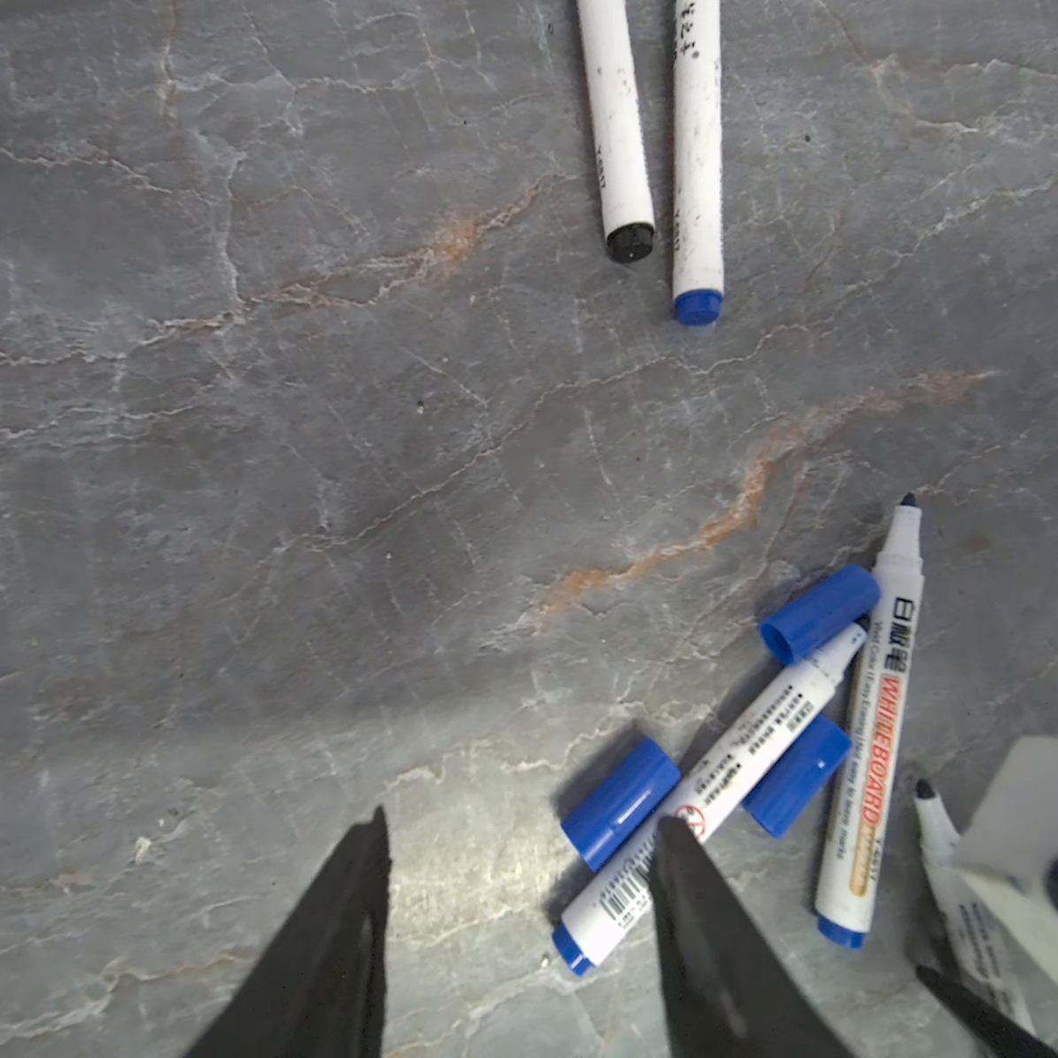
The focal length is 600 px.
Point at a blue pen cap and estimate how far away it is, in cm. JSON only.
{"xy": [803, 769], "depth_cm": 17.1}
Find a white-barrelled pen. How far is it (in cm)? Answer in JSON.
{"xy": [614, 112], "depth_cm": 16.9}
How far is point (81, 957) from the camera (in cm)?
15.0
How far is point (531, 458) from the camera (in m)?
0.174
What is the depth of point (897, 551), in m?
0.181
